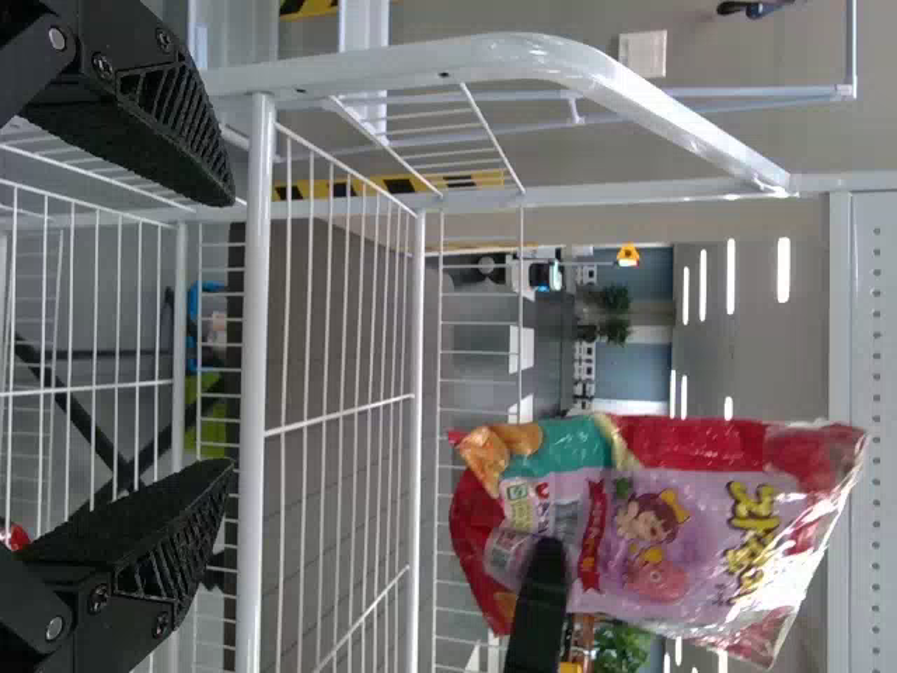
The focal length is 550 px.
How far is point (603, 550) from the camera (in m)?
0.309
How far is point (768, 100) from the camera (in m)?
1.202
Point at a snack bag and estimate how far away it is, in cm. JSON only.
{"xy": [658, 527], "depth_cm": 29.8}
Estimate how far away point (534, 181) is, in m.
1.516
